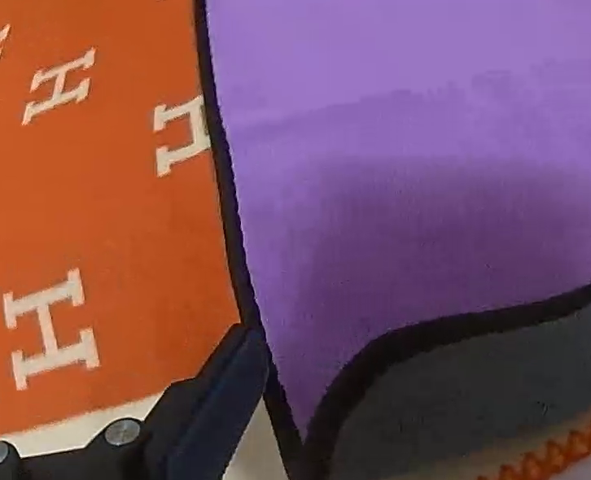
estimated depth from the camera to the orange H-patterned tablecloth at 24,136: 25.4 cm
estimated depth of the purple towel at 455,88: 22.4 cm
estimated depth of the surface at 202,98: 24.5 cm
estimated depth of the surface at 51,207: 22.7 cm
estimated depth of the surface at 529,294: 17.2 cm
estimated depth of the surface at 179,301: 19.5 cm
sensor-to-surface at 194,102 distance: 24.5 cm
